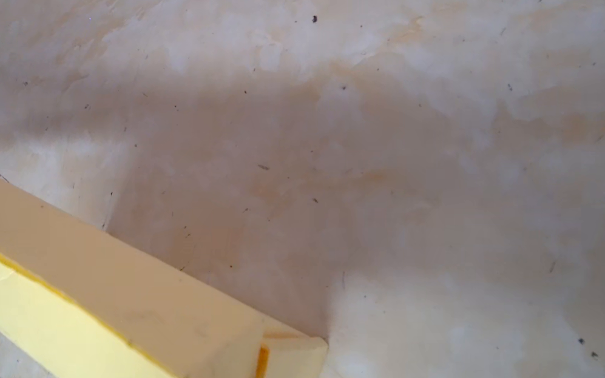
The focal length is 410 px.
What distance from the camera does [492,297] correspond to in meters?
0.198

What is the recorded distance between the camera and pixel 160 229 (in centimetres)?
24.0

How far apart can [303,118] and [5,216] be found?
156 millimetres

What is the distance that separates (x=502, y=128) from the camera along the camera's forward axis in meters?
0.210

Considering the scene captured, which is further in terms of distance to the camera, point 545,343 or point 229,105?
point 229,105

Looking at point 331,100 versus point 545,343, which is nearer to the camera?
point 545,343

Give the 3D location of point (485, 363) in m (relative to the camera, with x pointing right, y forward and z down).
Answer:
(0.072, 0.193, 0.068)

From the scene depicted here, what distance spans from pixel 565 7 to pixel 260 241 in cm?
16.9

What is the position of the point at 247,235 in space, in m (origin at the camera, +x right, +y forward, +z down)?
(-0.032, 0.227, 0.024)

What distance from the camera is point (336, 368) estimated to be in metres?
0.204

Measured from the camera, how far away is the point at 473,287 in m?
0.200

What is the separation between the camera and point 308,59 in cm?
24.0

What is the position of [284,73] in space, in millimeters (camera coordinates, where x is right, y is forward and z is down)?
(-13, 241, -62)

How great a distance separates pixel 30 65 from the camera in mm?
299

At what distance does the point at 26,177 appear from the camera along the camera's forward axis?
27.7 cm

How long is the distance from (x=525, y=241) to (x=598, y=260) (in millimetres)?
23

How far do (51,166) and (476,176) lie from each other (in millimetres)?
268

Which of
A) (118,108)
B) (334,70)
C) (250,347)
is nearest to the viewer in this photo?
(250,347)

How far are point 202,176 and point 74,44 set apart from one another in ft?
0.533

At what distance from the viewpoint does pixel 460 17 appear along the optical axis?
22.5 cm

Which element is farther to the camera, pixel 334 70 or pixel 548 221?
pixel 334 70

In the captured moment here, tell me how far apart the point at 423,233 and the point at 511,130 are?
0.056 meters

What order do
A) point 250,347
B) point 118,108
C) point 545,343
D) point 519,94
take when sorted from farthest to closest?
point 118,108, point 519,94, point 545,343, point 250,347
